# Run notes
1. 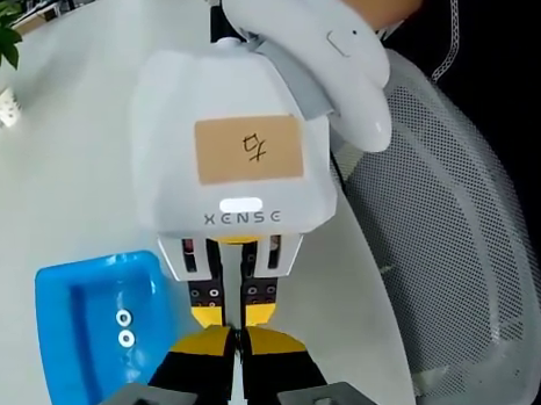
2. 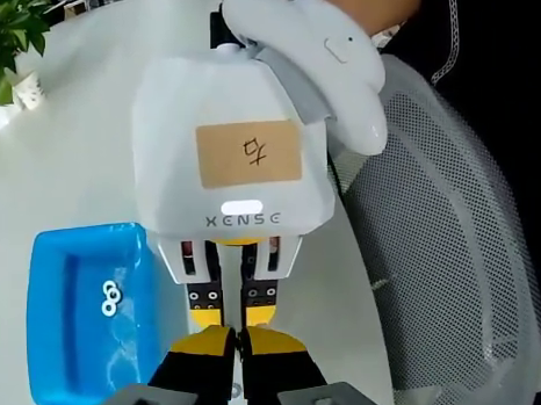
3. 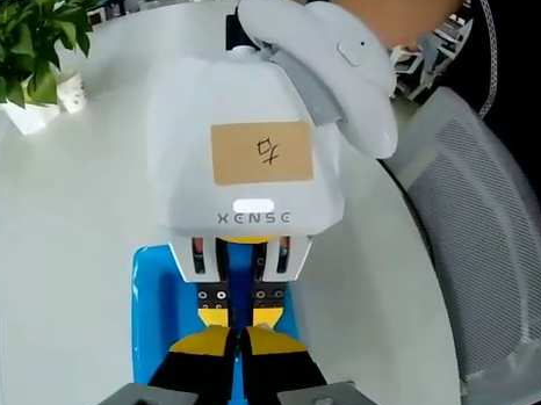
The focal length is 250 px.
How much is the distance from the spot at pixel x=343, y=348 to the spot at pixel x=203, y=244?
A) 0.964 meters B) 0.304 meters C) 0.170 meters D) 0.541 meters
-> C)
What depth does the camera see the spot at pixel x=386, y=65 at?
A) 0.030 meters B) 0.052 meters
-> B)
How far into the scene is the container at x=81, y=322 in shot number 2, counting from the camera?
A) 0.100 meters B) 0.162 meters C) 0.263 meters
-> B)
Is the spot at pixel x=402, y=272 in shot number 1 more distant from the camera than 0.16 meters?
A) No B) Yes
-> B)
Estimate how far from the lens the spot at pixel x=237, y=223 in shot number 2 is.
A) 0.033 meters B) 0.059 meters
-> B)
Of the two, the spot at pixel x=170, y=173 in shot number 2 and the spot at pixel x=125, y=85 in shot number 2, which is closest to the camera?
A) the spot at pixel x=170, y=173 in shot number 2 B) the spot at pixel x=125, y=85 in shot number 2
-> A)
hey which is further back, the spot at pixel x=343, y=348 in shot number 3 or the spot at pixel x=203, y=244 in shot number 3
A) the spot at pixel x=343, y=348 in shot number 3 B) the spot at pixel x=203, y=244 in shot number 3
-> A)
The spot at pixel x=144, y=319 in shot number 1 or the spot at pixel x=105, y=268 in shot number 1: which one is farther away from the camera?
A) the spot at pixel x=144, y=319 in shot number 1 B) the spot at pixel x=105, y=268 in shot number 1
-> A)
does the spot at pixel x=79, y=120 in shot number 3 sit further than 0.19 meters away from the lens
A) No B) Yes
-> B)
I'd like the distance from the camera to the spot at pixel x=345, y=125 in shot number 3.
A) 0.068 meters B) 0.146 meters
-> A)
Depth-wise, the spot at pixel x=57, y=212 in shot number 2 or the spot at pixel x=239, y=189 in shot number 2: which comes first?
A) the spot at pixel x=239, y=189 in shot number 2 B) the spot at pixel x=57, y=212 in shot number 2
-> A)
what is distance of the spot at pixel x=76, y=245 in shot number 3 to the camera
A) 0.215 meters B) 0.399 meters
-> A)
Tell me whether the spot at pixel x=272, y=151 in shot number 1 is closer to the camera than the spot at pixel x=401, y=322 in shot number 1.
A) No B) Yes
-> B)
